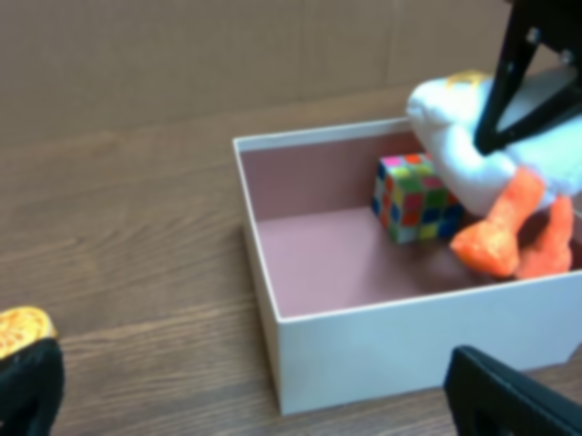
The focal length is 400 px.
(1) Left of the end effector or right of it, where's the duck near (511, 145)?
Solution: Confirmed: right.
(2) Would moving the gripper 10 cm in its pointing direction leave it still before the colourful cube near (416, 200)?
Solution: Yes.
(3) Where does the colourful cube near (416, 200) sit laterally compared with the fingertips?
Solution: Maybe 13.1 cm right.
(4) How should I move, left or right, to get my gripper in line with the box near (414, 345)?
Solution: Right, judging by the image.
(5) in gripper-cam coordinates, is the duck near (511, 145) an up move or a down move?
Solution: Should be up.
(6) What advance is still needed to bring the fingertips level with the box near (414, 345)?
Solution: 8.4 cm or so.
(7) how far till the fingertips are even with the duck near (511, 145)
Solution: Roughly 12.9 cm.
